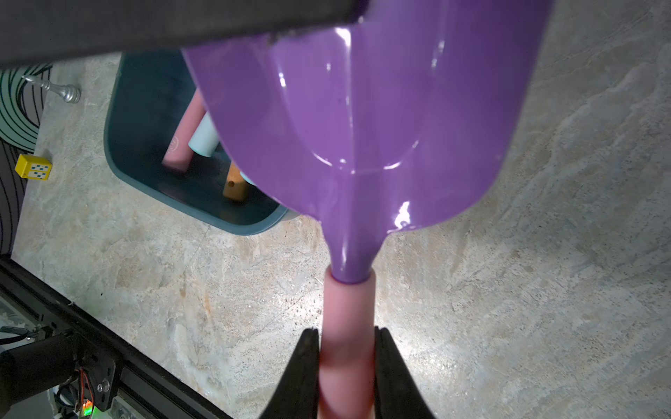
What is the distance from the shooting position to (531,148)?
18.4cm

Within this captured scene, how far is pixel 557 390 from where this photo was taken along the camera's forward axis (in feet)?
0.56

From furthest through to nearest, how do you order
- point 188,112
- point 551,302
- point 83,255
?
point 83,255 → point 188,112 → point 551,302

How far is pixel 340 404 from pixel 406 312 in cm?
15.0

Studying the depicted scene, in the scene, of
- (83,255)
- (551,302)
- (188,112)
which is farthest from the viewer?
(83,255)

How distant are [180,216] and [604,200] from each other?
1.367 ft

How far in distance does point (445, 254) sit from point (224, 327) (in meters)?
0.25

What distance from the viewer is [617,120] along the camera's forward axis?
0.554 ft

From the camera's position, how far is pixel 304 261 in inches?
9.50

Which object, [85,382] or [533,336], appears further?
[85,382]

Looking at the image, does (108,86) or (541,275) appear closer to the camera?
(541,275)

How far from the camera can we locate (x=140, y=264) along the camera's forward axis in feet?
1.05

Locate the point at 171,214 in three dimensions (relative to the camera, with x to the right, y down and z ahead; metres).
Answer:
(-0.221, 0.008, 0.307)

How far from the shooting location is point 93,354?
12.54 inches

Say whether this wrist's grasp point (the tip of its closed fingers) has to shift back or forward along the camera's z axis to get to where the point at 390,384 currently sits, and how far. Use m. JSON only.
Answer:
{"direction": "back", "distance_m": 0.029}

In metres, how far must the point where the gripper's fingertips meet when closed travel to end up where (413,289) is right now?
0.13

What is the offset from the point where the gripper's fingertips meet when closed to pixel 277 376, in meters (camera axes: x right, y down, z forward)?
(-0.066, 0.114, 0.150)

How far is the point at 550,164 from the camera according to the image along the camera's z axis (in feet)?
0.59

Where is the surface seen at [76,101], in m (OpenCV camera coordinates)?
(-0.427, -0.161, 0.380)

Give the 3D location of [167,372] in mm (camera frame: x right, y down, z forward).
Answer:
(-219, 194, 297)

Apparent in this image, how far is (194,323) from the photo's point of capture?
11.19 inches

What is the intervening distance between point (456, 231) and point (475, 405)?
0.13 m

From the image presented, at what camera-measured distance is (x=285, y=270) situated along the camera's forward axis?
0.25m

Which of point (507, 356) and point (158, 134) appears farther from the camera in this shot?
point (158, 134)

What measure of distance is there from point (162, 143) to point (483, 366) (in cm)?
39.2

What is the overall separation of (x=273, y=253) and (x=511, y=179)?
0.748ft

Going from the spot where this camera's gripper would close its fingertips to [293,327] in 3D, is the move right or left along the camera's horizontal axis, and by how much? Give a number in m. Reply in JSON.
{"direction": "left", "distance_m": 0.049}
